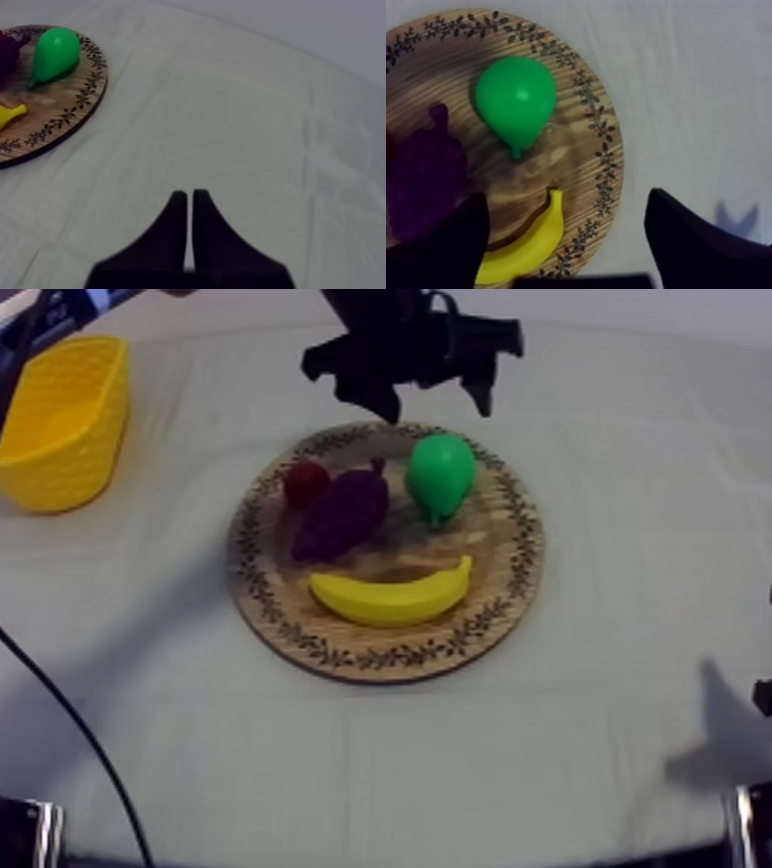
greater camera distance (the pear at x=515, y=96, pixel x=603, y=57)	pixel x=603, y=57
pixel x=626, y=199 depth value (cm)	35.4
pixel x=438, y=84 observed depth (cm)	25.9
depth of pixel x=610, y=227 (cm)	33.9
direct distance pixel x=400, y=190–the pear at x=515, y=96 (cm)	12.6
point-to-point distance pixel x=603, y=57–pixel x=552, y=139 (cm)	10.8
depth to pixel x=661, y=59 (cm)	35.3
